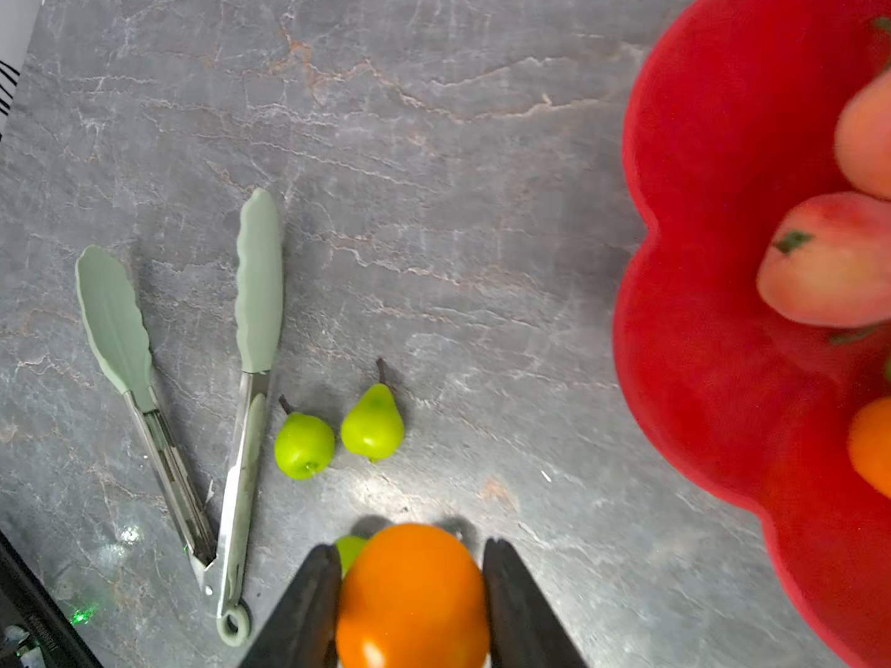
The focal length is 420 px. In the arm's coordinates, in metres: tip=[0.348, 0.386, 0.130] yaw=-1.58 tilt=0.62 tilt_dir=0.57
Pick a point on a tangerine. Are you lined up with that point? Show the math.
Tangerine: pixel (412, 607)
Spot straight below the gripper: (413, 564)
Error right in the picture ≈ 0.006 m
Error up in the picture ≈ 0.001 m
Picture right, in the arm's axes = (cos(yaw), sin(yaw)) = (cos(-1.58), sin(-1.58)) = (-0.009, -1.000)
Picture up, in the arm's axes = (-sin(yaw), cos(yaw)) = (1.000, -0.009)
Move = error right × picture right + error up × picture up = 0.006 × (-0.009, -1.000) + 0.001 × (1.000, -0.009) = (0.001, -0.006) m
Target = tip + move = (0.348, 0.386) + (0.001, -0.006) = (0.349, 0.380) m
Length of the move = √(0.001² + (-0.006)²) = 0.006 m
Lined up (within 0.02 m)? 0.006 < 0.02, so yes
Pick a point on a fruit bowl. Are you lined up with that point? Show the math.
Fruit bowl: pixel (729, 352)
Spot straight below the gripper: (413, 564)
Error right in the picture ≈ 0.089 m
Error up in the picture ≈ 0.045 m
Picture right, in the arm's axes = (cos(yaw), sin(yaw)) = (cos(-1.58), sin(-1.58)) = (-0.009, -1.000)
Picture up, in the arm's axes = (-sin(yaw), cos(yaw)) = (1.000, -0.009)
Move = error right × picture right + error up × picture up = 0.089 × (-0.009, -1.000) + 0.045 × (1.000, -0.009) = (0.044, -0.089) m
Target = tip + move = (0.348, 0.386) + (0.044, -0.089) = (0.392, 0.297) m
Length of the move = √(0.044² + (-0.089)²) = 0.099 m
Lined up (within 0.02 m)? 0.099 ≥ 0.02, so no
